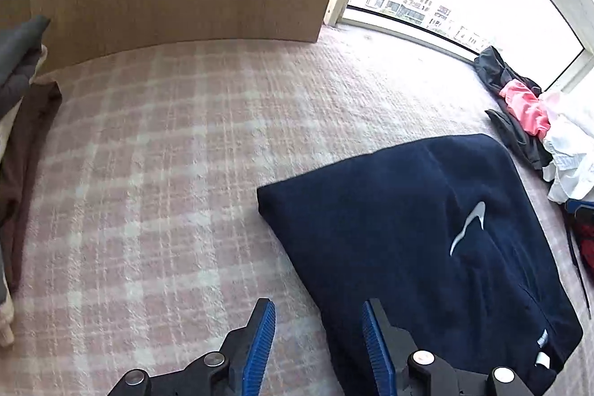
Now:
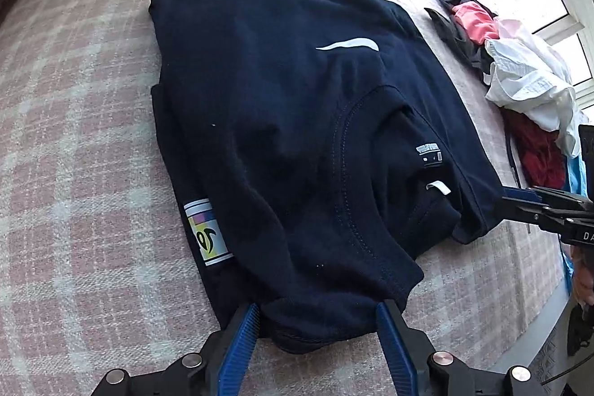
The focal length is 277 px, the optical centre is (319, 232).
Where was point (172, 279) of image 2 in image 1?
out of view
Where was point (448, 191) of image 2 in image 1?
[547, 357]
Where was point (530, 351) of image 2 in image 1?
out of view
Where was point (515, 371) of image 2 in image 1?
on the gripper
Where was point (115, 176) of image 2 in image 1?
out of view
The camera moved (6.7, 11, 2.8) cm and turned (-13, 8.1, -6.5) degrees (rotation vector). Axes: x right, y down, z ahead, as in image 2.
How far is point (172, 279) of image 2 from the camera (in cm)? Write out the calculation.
Match in image 1: out of view, so can't triangulate
Depth ≈ 11.9 cm
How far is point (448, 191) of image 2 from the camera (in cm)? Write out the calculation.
Match in image 1: (547, 357)
Lens distortion: too large to triangulate
Depth ≈ 16.8 cm
